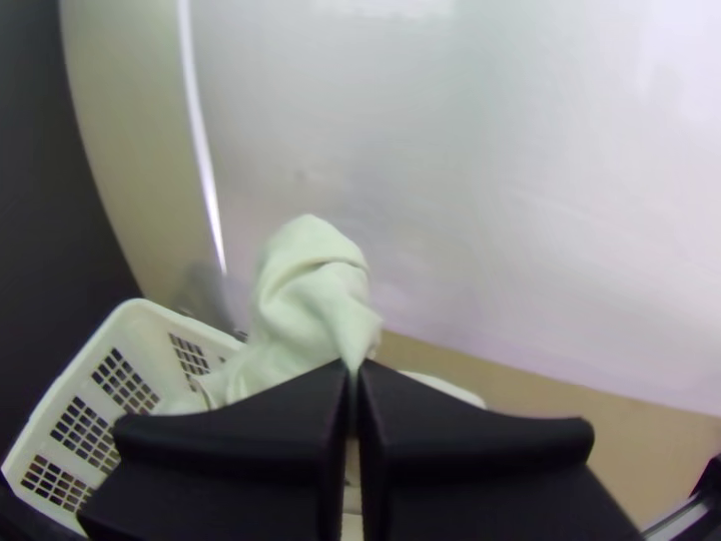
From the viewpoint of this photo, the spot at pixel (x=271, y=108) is 520mm away.
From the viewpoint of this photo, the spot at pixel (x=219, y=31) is 448mm away.
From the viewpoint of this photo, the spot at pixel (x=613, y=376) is 593mm away.
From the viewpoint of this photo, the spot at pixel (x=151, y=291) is 1131mm away.
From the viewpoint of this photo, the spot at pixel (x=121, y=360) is 529mm away.
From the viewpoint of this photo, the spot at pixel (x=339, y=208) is 600mm away.
